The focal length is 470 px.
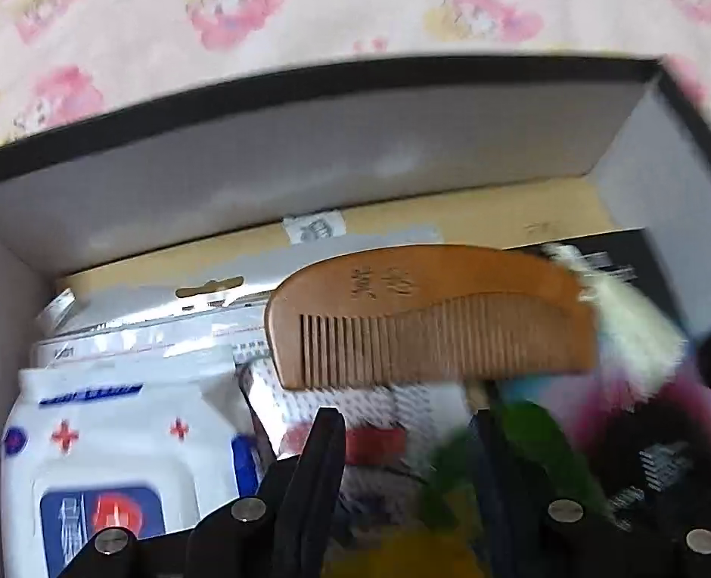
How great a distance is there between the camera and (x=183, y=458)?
12.6 cm

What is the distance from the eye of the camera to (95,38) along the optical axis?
275 mm

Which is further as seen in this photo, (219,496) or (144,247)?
(144,247)

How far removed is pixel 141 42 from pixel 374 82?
0.232 meters

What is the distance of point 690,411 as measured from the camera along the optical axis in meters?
0.155

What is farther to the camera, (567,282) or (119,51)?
(119,51)

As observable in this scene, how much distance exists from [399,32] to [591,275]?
0.212m

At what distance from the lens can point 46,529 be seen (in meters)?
0.107

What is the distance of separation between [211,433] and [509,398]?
0.337 feet

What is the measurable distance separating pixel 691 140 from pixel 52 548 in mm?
277

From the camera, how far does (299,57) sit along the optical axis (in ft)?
0.878

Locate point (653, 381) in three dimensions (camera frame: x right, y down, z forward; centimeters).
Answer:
(12.1, 3.8, 16.0)

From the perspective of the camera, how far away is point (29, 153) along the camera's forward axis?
0.126 metres

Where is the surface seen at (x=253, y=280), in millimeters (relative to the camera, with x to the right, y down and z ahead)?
(-41, -4, 181)

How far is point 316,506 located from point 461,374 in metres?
0.090

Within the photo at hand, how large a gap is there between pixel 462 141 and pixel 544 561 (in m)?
0.157

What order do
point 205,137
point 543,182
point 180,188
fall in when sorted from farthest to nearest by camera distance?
point 543,182
point 180,188
point 205,137

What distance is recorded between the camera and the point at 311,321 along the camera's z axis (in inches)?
6.26

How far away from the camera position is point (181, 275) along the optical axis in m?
0.191

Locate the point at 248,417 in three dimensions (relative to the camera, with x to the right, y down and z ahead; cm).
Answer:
(-3.4, 4.0, 14.1)

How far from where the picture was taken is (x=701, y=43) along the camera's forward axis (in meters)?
0.259

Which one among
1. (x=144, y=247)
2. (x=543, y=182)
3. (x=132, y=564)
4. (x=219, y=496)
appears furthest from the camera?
(x=543, y=182)
